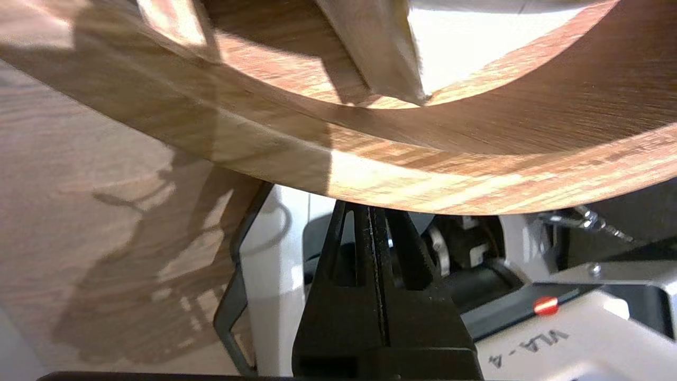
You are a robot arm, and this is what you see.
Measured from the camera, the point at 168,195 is 645 millimetres away.
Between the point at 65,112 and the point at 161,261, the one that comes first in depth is the point at 65,112.
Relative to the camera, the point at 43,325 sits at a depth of 669 millimetres.
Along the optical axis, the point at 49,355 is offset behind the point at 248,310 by 186 millimetres.
